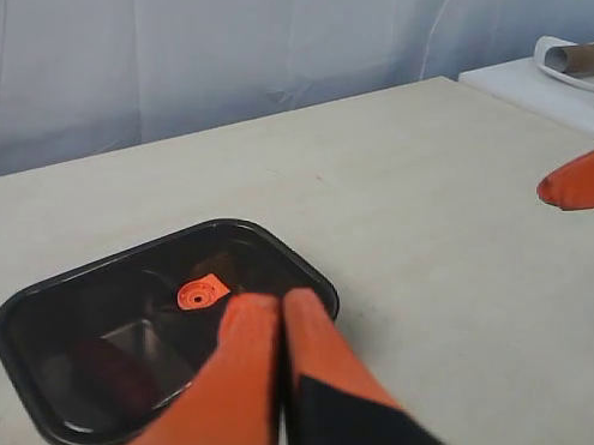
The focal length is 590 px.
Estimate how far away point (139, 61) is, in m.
0.769
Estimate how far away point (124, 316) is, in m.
0.482
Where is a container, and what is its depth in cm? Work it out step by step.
Location: (101, 343)
Endpoints: (20, 398), (279, 242)
Size in pixels = √((279 - 20)² + (398 - 242)²) = 302 px
Actual size ≈ 22.6 cm
Distance from the camera = focal length × actual size / size in pixels = 590 × 22.6 / 302 = 44.2 cm
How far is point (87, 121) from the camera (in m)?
0.771
